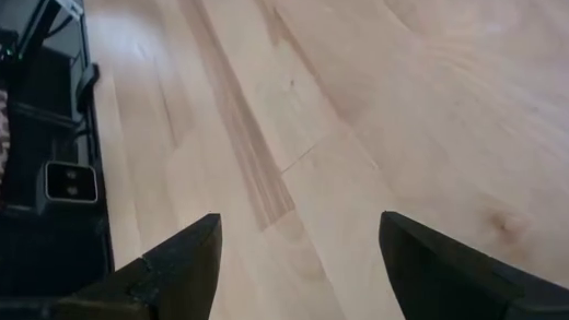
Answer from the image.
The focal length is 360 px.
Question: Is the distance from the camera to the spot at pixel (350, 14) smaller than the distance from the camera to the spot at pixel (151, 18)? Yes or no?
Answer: Yes

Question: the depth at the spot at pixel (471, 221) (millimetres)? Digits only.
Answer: 133

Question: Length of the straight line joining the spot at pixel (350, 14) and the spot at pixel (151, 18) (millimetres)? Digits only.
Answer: 234

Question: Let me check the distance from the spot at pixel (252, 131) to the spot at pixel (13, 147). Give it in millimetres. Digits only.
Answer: 2778

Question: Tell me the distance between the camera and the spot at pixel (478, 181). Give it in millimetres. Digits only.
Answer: 134

